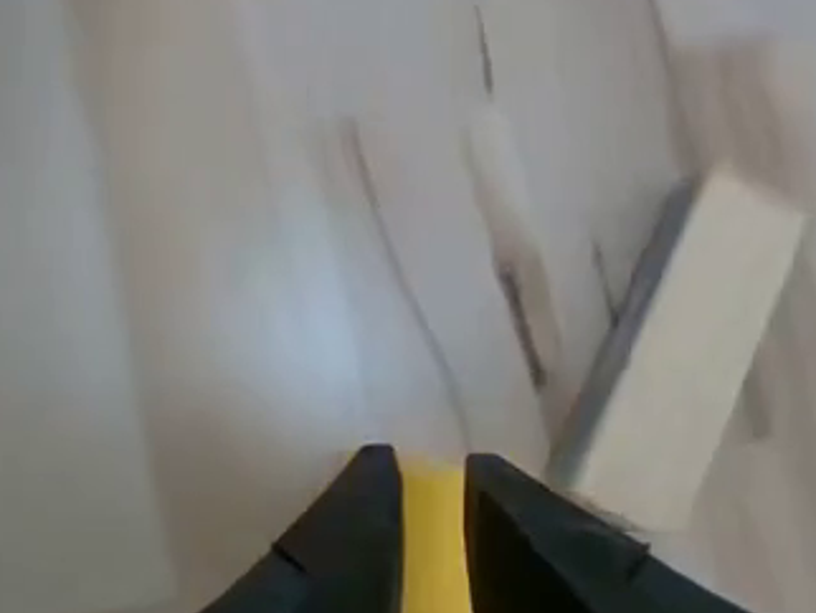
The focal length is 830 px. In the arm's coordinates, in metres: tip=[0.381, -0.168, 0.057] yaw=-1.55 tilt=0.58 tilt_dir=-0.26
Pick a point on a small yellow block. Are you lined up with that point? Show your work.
Small yellow block: pixel (429, 568)
Spot straight below the gripper: (362, 494)
Offset right in the image ≈ 0.007 m
Offset up in the image ≈ -0.012 m
Image right, in the arm's axes = (cos(yaw), sin(yaw)) = (cos(-1.55), sin(-1.55)) = (0.021, -1.000)
Image up, in the arm's axes = (-sin(yaw), cos(yaw)) = (1.000, 0.021)
Move = offset right × image right + offset up × image up = 0.007 × (0.021, -1.000) + (-0.012) × (1.000, 0.021) = (-0.012, -0.007) m
Goal = tip + move = (0.381, -0.168) + (-0.012, -0.007) = (0.369, -0.175) m
Distance to move = √((-0.012)² + (-0.007)²) = 0.014 m
Lined up (within 0.02 m)? 0.014 < 0.02, so yes
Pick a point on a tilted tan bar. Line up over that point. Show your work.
Tilted tan bar: pixel (670, 328)
Spot straight below the gripper: (362, 494)
Offset right in the image ≈ 0.058 m
Offset up in the image ≈ 0.033 m
Image right, in the arm's axes = (cos(yaw), sin(yaw)) = (cos(-1.55), sin(-1.55)) = (0.021, -1.000)
Image up, in the arm's axes = (-sin(yaw), cos(yaw)) = (1.000, 0.021)
Move = offset right × image right + offset up × image up = 0.058 × (0.021, -1.000) + 0.033 × (1.000, 0.021) = (0.034, -0.057) m
Goal = tip + move = (0.381, -0.168) + (0.034, -0.057) = (0.415, -0.225) m
Distance to move = √(0.034² + (-0.057)²) = 0.066 m
Lined up already (within 0.02 m)? 0.066 ≥ 0.02, so no
